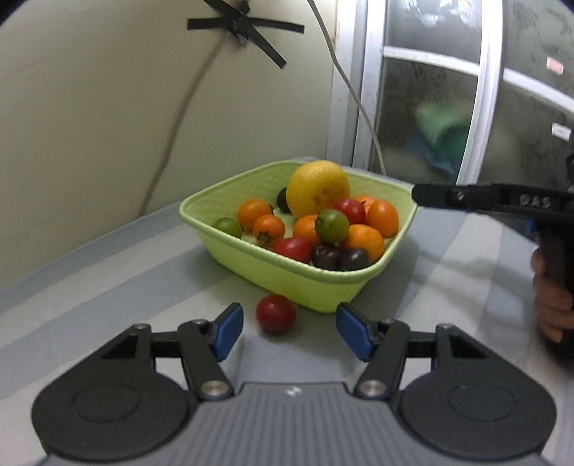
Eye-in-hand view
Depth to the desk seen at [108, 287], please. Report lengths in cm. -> 20.7 cm
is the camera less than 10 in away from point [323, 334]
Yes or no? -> yes
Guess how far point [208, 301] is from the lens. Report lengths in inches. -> 7.9 in
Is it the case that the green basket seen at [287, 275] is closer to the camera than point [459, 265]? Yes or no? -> yes
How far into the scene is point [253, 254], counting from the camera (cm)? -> 16.5 cm
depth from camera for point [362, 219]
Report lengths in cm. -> 23.1 cm
